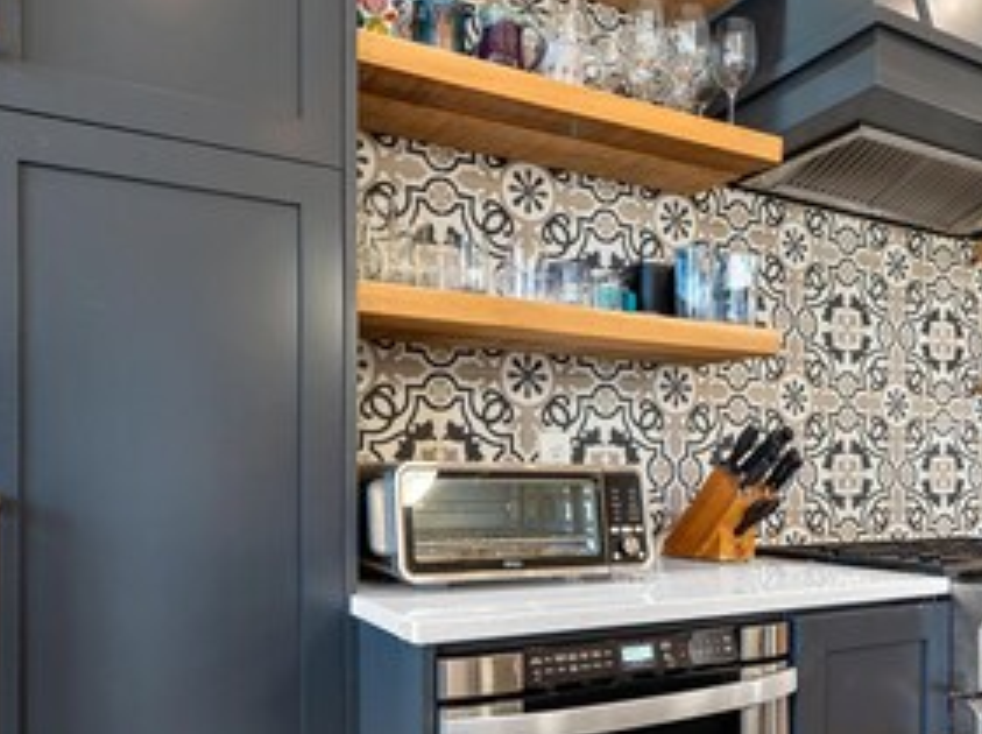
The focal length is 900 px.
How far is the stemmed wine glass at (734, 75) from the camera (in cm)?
210.0
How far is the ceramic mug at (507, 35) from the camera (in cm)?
186.0
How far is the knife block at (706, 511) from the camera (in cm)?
214.3
